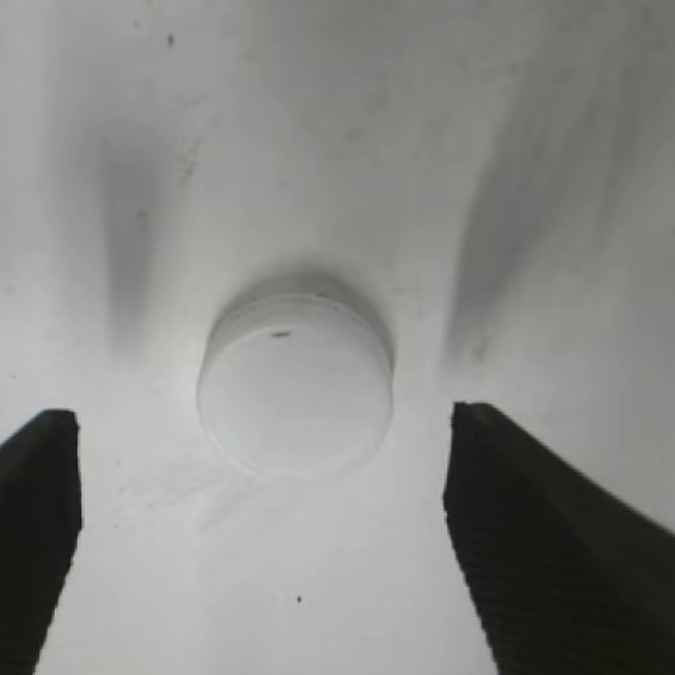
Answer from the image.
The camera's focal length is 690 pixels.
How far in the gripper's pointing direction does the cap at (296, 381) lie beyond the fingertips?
Ignoring sideways offset, the cap at (296, 381) is ahead of the fingertips along the gripper's pointing direction by 1.8 cm.

